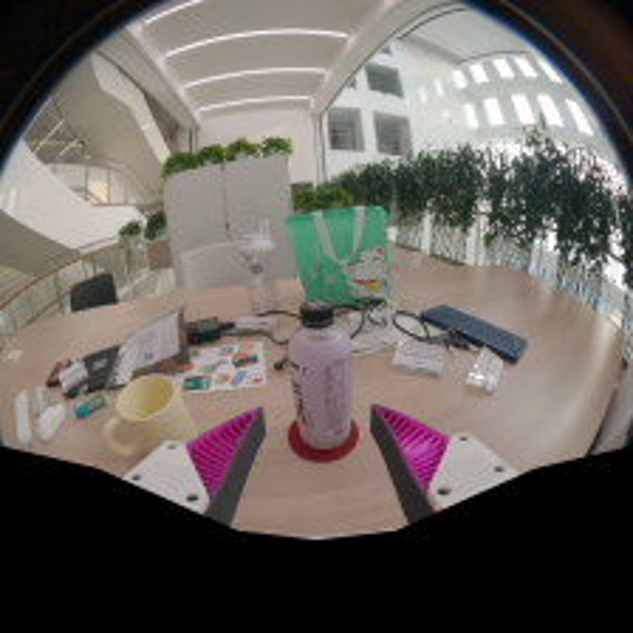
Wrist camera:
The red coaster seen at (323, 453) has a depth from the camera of 25.9 cm.
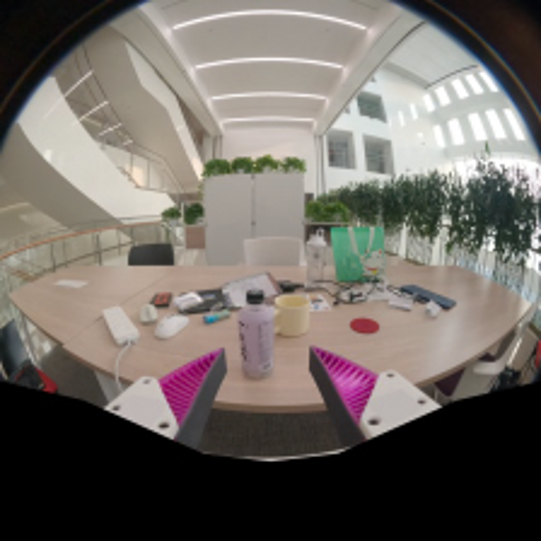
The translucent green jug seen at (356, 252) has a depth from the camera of 91.9 cm.
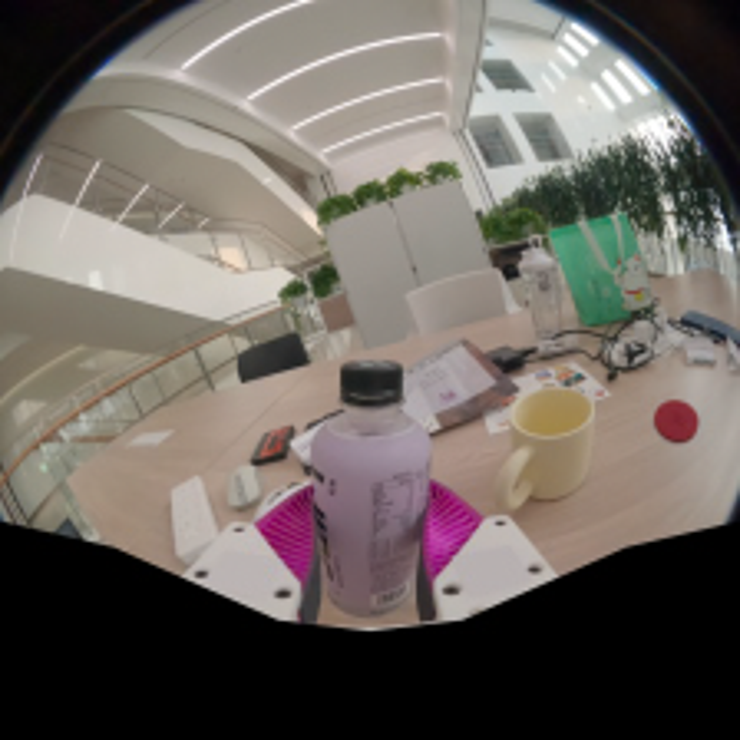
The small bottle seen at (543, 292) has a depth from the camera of 53.1 cm.
